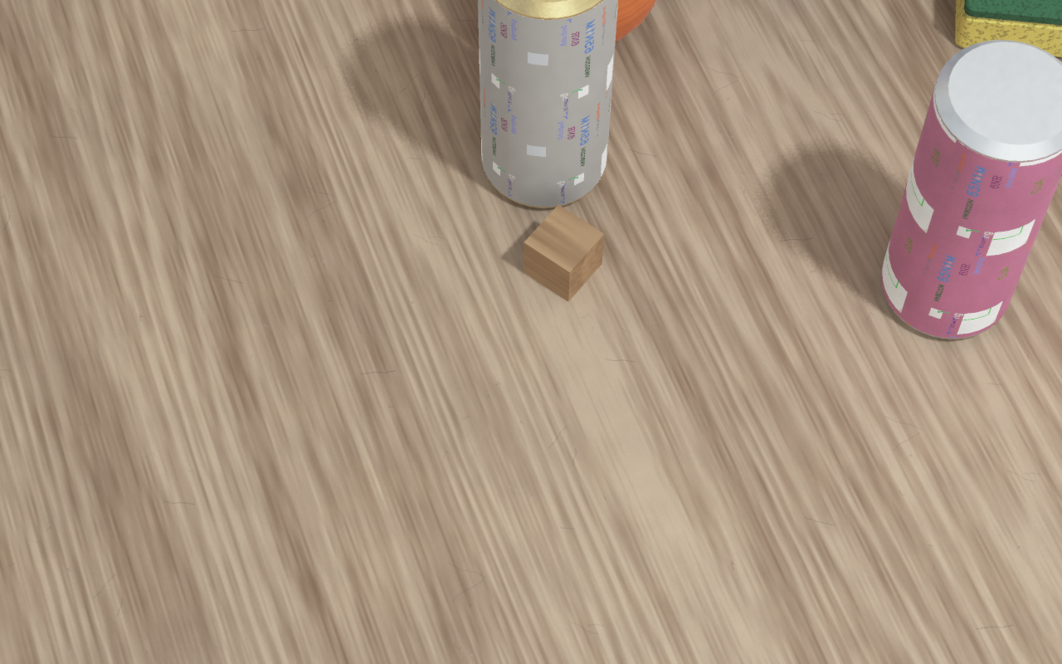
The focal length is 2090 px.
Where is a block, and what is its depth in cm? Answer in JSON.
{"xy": [563, 252], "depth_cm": 83.7}
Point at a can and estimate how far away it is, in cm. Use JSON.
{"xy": [976, 189], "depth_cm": 75.0}
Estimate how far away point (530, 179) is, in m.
0.853
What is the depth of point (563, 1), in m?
0.760
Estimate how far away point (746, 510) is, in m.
0.807
